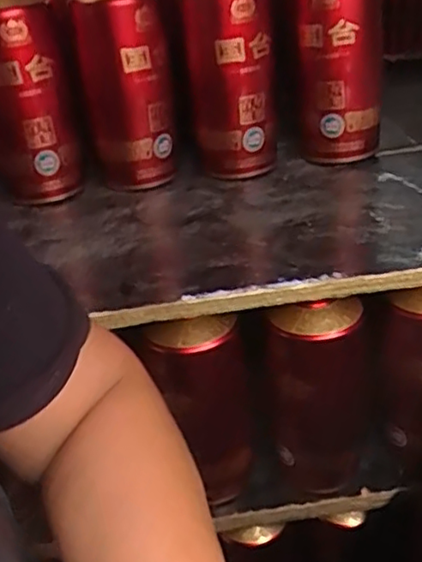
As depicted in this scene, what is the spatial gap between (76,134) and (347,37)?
267mm

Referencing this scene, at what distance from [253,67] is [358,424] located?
31.8 cm

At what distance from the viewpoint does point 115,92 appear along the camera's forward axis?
23.02 inches

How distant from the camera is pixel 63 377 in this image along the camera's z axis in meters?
0.30

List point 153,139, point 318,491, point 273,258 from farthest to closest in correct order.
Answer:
1. point 153,139
2. point 318,491
3. point 273,258

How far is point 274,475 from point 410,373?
5.90 inches

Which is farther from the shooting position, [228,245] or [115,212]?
[115,212]

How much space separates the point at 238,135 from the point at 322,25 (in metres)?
0.12

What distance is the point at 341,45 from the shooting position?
1.850ft

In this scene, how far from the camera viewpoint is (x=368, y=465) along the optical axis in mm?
540

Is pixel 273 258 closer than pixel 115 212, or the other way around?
pixel 273 258

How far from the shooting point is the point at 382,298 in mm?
485

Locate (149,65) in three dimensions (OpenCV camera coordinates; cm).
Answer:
(-5.4, -19.0, 56.5)

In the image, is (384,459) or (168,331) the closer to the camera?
(168,331)

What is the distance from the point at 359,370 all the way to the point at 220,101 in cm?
27.4

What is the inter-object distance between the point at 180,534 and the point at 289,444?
0.27m

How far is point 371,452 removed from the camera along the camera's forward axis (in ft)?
1.76

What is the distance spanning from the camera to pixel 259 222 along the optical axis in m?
0.51

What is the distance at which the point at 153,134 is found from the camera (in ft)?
1.95

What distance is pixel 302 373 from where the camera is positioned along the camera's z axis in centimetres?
48.0

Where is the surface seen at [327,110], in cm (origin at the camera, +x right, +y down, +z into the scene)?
(10.9, -16.0, 59.5)

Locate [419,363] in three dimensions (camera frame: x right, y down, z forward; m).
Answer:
(0.163, 0.065, 0.493)

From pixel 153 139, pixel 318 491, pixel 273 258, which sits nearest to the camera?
pixel 273 258
